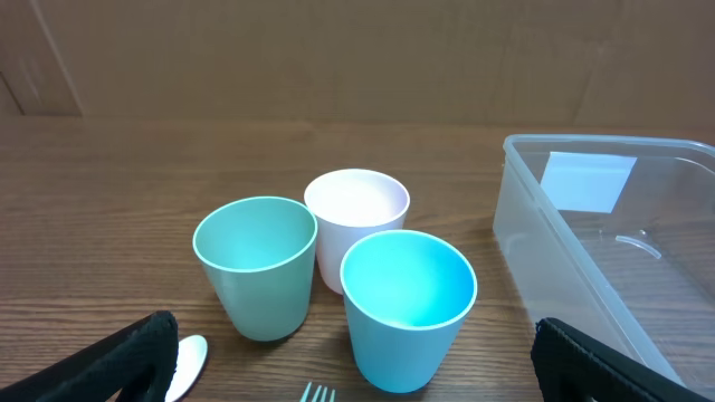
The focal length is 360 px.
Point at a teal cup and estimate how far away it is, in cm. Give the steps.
Pixel: (254, 236)
Edge pixels: (246, 336), (258, 197)
Apparent size = sqrt((258 - 246)^2 + (336 - 197)^2) = 140 px
Real size: about 9.7 cm
Distance from the camera = focal length * real size / apparent size = 360 * 9.7 / 140 = 24.9 cm
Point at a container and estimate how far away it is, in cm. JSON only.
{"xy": [604, 218], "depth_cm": 36.6}
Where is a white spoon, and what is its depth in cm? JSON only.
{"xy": [192, 345], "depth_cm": 25.0}
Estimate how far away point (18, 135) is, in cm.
52.6
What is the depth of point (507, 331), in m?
0.275
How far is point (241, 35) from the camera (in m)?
0.511
